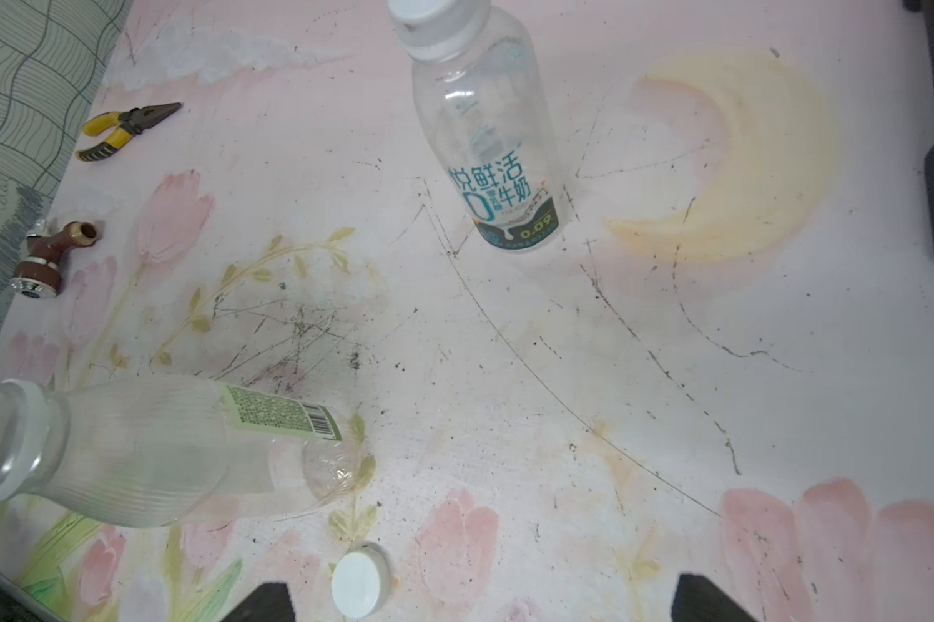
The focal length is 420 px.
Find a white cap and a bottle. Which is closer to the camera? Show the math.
White cap: at (439, 23), depth ≈ 16.6 cm
Bottle: at (477, 83), depth ≈ 18.9 cm
Depths: 16.6 < 18.9
Answer: white cap
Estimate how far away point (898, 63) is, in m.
0.26
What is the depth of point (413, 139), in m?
0.37
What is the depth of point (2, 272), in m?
0.56
